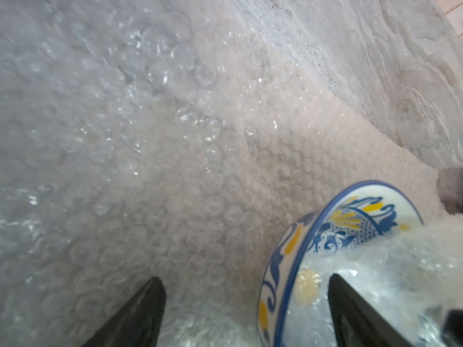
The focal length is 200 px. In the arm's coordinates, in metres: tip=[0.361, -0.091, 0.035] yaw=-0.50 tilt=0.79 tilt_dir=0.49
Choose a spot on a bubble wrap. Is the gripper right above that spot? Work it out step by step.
Bubble wrap: pixel (180, 172)
Where the gripper would land: (245, 284)
Gap right in the image ≈ -0.029 m
Gap up in the image ≈ 0.050 m
Image right, in the arm's axes = (cos(yaw), sin(yaw)) = (cos(-0.50), sin(-0.50)) = (0.878, -0.479)
Image up, in the arm's axes = (-sin(yaw), cos(yaw)) = (0.479, 0.878)
Move = gap right × image right + gap up × image up = -0.029 × (0.878, -0.479) + 0.050 × (0.479, 0.878) = (-0.002, 0.058) m
Goal = tip + move = (0.361, -0.091) + (-0.002, 0.058) = (0.359, -0.033) m
Length of the move = √((-0.002)² + 0.058²) = 0.058 m
Lined up (within 0.02 m)? 0.058 ≥ 0.02, so no
